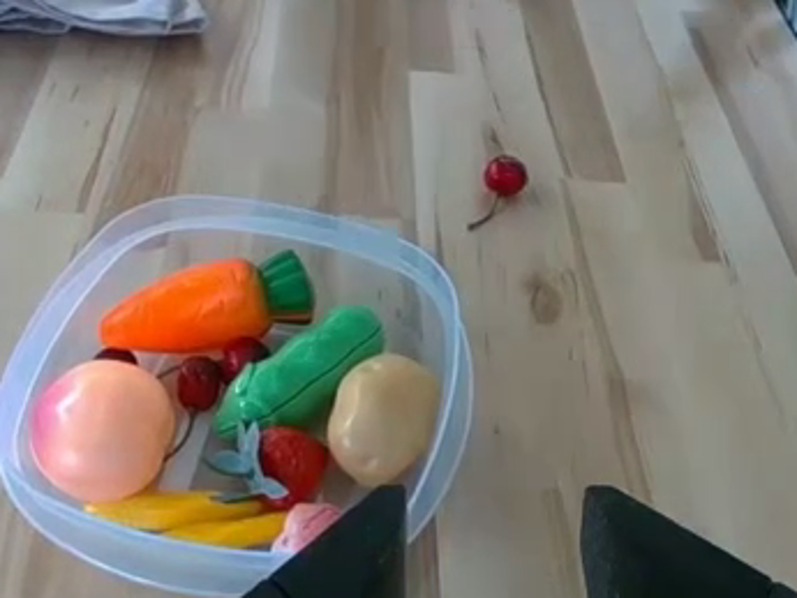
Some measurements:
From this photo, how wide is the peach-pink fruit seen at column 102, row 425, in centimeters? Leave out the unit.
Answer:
5.4
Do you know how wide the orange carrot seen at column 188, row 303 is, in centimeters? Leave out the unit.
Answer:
3.9
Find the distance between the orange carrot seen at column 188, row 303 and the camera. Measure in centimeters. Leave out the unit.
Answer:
31.8
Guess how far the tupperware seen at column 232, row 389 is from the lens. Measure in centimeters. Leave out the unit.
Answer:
31.4
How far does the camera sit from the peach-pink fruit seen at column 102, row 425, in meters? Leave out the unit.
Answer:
0.278
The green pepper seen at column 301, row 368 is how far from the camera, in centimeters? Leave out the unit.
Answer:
31.7
